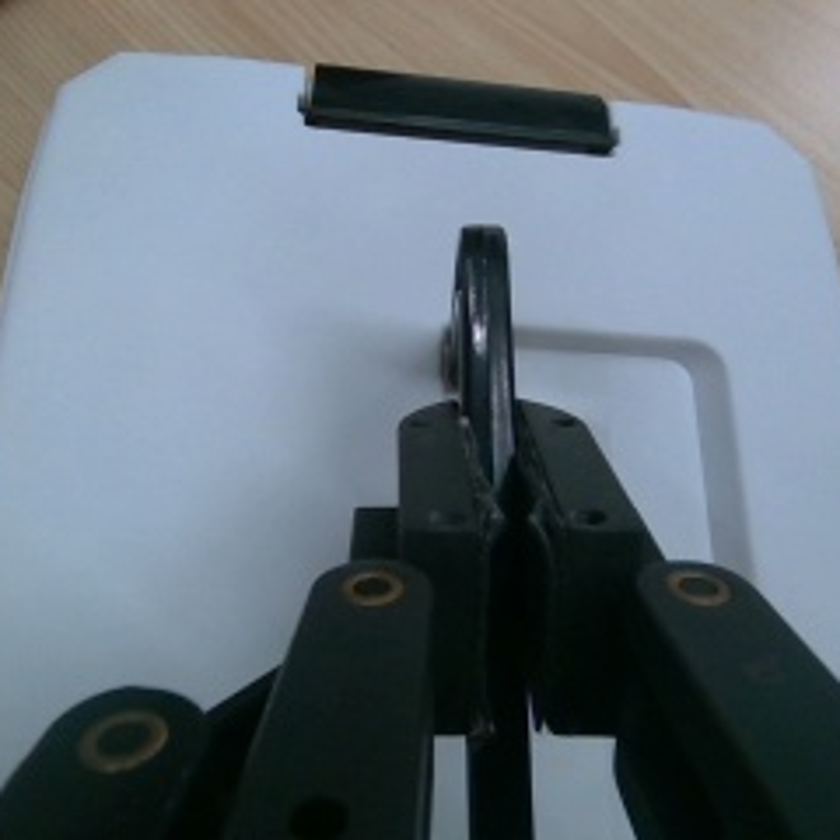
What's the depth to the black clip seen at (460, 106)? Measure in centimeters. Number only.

16.5

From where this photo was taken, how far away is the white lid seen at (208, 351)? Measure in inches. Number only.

5.9

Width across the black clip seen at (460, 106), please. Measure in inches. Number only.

0.5

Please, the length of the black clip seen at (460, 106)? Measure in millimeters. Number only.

70

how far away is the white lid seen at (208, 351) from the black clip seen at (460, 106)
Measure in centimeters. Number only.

7.6

